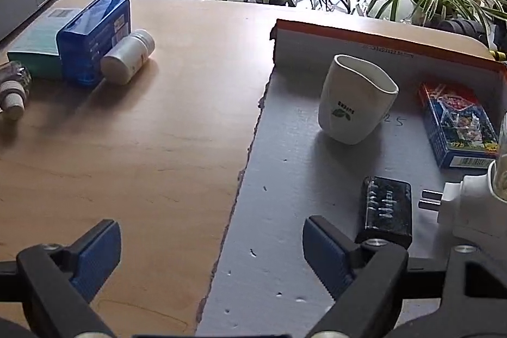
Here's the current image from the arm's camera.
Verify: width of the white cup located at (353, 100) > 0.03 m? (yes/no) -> Yes.
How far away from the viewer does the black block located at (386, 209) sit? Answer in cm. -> I'd say 23.7 cm.
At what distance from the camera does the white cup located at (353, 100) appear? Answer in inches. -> It's roughly 10.9 in from the lens.
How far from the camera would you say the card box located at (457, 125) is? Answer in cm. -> Around 29.4 cm.
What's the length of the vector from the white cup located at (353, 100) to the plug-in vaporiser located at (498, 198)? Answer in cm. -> It comes to 12.3 cm.
